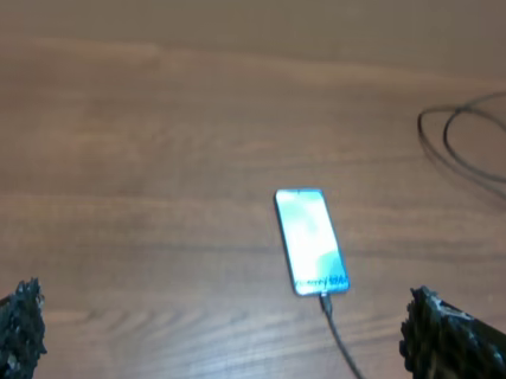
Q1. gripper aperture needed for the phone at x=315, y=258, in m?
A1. 0.073 m

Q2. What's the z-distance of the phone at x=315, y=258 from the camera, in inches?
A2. 20.5 in

